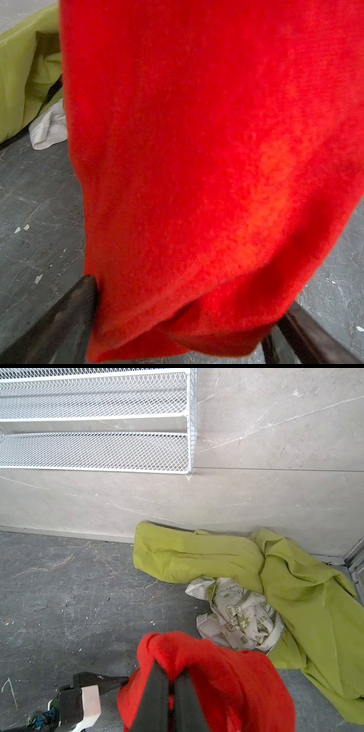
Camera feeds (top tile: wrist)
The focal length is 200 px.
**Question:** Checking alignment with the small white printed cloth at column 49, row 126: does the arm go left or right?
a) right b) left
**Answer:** b

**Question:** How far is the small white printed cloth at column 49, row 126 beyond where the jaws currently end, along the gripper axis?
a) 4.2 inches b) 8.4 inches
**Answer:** b

